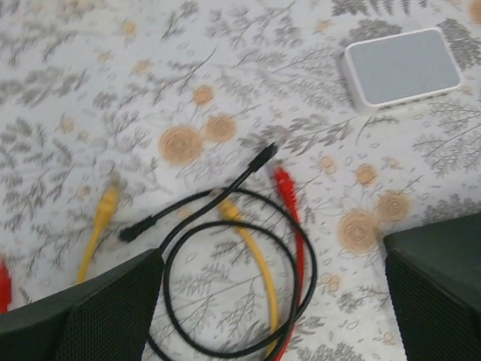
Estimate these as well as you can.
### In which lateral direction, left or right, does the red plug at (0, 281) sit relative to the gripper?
left

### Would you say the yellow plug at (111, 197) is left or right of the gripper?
left

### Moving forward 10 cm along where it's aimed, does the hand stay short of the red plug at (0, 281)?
nope

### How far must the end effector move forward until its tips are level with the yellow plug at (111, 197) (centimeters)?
13.1 cm

